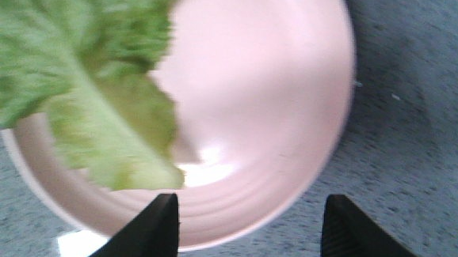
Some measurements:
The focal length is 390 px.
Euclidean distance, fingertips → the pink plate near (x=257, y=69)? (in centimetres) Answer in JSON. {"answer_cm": 12.6}
